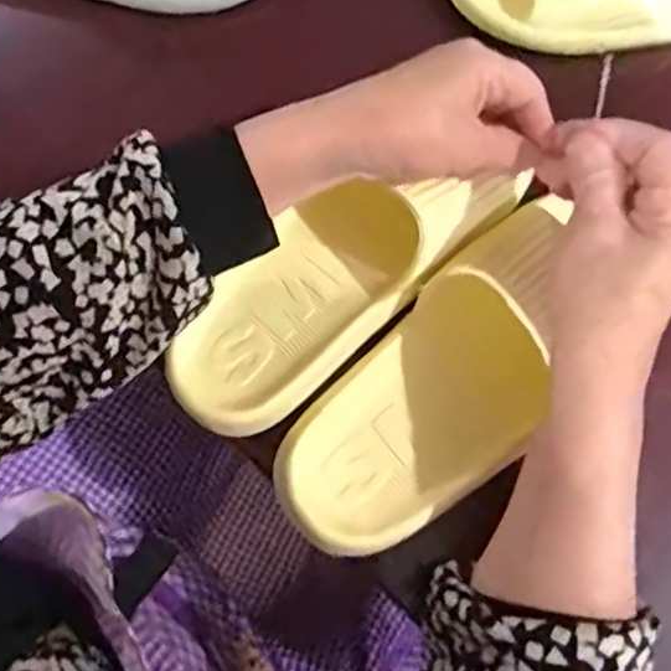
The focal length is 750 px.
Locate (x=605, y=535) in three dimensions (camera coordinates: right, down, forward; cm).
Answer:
(11.9, 8.6, 34.5)

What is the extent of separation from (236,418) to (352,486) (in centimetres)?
7.1

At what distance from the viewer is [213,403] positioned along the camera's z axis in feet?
1.335

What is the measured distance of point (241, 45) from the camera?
0.512m

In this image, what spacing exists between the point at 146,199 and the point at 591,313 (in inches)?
8.01

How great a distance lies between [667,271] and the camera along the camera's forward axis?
32.6 centimetres

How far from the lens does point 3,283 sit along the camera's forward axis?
12.64 inches

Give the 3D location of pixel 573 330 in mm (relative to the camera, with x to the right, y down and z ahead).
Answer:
(107, -3, 343)

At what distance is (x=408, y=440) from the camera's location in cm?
41.4

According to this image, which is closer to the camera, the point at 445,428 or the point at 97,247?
the point at 97,247

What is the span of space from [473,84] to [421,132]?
37mm

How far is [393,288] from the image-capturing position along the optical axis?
1.324ft

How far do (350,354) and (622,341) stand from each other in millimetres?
146

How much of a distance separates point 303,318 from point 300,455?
7.5 cm

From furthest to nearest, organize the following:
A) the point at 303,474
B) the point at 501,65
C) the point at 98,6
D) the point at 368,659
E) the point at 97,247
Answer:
the point at 368,659 → the point at 98,6 → the point at 303,474 → the point at 501,65 → the point at 97,247

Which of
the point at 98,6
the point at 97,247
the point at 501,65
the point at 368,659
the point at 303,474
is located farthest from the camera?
the point at 368,659

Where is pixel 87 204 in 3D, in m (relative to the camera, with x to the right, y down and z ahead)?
(-0.111, -0.059, 0.326)

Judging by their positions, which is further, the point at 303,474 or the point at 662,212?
the point at 303,474

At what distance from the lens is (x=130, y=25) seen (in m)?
0.500

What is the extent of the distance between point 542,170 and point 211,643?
0.362m

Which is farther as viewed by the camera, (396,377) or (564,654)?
(396,377)

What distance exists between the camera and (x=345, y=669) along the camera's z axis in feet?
1.947

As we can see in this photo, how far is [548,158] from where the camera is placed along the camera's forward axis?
1.225 feet
